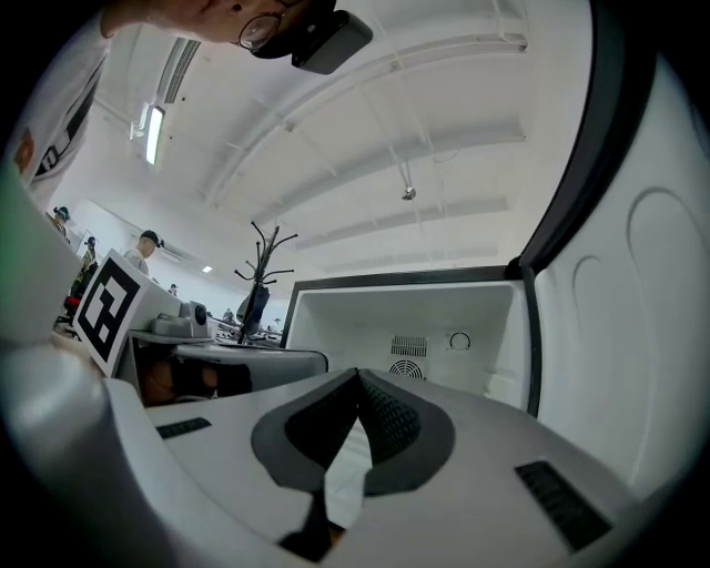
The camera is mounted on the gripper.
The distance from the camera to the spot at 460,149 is 1.87m.
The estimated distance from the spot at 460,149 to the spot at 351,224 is 2.66m.
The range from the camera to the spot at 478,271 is 0.19m.
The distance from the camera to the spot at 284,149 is 2.31m.
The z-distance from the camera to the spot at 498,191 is 2.26m.
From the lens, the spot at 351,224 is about 3.82m away.
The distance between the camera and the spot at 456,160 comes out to 2.06m.
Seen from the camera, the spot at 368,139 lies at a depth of 2.11m.
